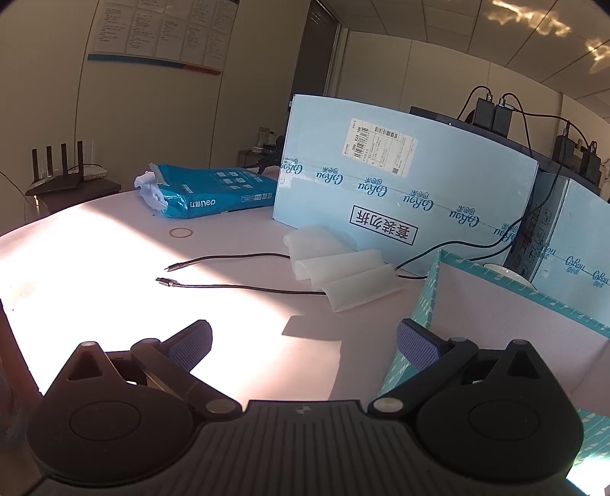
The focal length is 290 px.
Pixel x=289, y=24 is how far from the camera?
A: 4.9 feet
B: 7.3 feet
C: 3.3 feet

B

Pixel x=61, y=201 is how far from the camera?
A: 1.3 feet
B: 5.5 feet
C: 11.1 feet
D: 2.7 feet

D

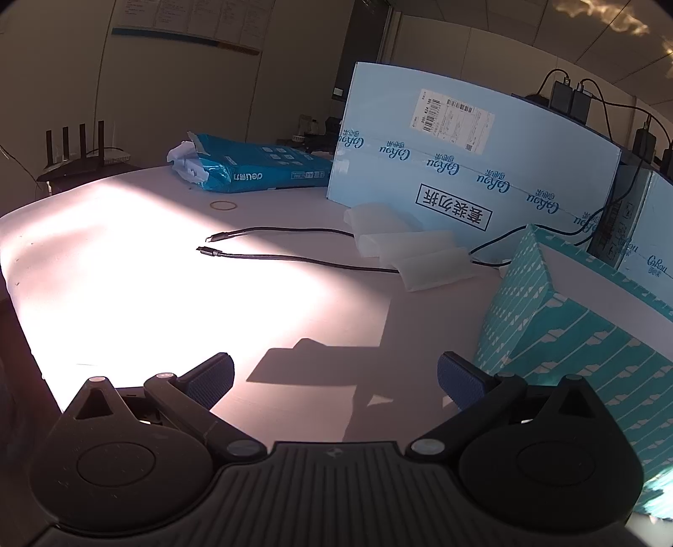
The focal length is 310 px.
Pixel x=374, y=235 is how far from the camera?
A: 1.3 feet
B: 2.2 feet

A

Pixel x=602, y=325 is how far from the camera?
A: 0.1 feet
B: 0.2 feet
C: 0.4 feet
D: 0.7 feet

C

